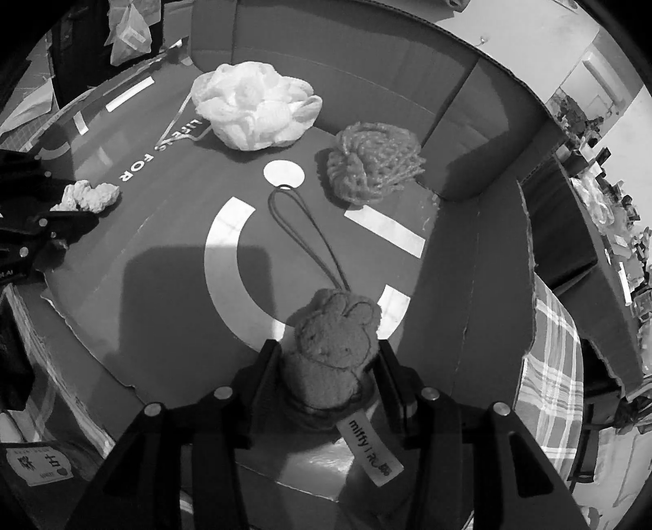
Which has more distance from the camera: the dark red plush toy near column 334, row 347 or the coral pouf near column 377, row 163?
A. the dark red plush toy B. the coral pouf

B

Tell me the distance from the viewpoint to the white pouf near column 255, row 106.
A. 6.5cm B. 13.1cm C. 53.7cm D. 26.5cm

B

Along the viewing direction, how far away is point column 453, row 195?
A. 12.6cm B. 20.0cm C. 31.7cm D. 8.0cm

B

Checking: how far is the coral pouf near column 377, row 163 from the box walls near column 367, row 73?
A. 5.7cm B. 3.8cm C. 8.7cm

C

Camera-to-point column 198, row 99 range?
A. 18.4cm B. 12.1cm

B

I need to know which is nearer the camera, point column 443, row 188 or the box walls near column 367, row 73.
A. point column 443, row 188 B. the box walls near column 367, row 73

B

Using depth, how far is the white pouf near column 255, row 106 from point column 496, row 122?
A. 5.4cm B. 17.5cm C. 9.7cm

B

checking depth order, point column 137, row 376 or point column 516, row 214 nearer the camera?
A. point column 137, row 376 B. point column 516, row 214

A

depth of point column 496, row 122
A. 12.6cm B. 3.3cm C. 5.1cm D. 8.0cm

A

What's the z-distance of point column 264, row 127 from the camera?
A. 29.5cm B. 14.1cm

B

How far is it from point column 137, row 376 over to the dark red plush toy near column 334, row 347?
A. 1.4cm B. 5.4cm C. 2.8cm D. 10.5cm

D

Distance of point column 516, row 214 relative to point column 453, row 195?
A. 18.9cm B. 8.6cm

B

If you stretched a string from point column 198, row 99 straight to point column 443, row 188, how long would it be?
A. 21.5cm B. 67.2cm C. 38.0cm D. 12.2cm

A

